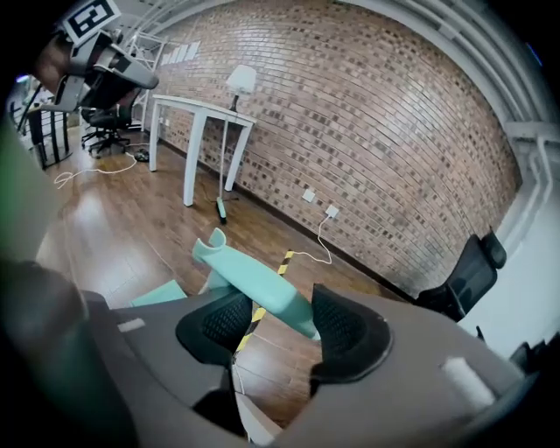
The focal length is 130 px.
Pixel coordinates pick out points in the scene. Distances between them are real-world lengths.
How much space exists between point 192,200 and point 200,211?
5.95 inches

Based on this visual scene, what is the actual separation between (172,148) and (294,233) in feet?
6.995

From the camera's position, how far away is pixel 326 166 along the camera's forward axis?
1.017 meters

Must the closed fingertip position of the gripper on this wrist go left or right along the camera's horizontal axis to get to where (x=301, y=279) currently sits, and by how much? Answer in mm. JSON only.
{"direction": "right", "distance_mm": 144}

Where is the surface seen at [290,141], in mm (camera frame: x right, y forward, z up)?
(64, 1024, 681)

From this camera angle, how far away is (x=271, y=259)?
3.066 ft

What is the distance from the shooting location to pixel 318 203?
1174mm

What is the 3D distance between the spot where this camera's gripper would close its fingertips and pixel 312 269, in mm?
1016

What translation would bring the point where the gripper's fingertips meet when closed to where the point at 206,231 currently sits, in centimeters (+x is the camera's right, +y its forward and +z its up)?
(-53.1, 74.4, -2.0)

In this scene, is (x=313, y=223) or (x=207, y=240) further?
(x=313, y=223)

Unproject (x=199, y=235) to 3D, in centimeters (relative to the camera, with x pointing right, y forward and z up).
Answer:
(-56.0, 79.7, -9.9)

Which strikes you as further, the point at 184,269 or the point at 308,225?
the point at 308,225

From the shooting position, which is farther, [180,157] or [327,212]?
[180,157]

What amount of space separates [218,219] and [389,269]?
5.890 feet

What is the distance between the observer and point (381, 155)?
2.706 feet

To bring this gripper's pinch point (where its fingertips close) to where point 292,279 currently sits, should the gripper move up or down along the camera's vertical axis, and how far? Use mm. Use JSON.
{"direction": "down", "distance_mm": 357}

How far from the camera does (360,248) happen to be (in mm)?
1204

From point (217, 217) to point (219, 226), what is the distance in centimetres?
9.8

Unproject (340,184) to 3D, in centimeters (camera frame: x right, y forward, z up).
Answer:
(49.0, 103.6, 31.1)

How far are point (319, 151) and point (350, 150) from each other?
24.5 centimetres

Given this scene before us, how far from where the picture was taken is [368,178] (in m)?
0.934

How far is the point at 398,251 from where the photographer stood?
41.91 inches

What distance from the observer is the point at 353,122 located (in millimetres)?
798

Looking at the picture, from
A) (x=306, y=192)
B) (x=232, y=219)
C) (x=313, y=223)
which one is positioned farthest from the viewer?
(x=313, y=223)

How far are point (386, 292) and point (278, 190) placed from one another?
1.681 metres

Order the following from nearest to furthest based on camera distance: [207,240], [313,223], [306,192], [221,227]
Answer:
[207,240]
[221,227]
[306,192]
[313,223]

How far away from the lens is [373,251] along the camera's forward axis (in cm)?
116.8
